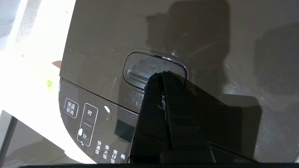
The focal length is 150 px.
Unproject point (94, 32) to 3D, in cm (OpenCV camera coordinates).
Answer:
(-6.3, -5.9, 17.3)

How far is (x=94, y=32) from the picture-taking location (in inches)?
6.81

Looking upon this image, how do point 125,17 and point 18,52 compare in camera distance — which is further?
point 18,52

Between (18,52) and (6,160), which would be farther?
(6,160)

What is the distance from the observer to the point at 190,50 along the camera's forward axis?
0.13 meters

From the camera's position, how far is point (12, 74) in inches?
19.88

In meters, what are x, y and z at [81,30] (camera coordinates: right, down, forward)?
(-0.083, -0.064, 0.181)

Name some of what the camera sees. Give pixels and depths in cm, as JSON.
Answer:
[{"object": "oval release button", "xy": [142, 67], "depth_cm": 14.7}]

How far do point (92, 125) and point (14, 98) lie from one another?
0.50 meters

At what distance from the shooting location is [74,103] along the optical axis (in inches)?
7.20

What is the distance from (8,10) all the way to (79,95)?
1.592ft

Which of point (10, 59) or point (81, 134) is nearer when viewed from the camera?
point (81, 134)

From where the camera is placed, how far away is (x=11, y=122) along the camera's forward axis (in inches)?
21.92

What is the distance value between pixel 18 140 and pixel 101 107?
2.243 ft

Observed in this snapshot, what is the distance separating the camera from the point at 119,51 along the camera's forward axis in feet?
0.52

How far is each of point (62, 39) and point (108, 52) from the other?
36.9 centimetres

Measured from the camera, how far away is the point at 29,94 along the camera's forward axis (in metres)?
0.47

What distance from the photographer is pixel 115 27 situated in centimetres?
16.1
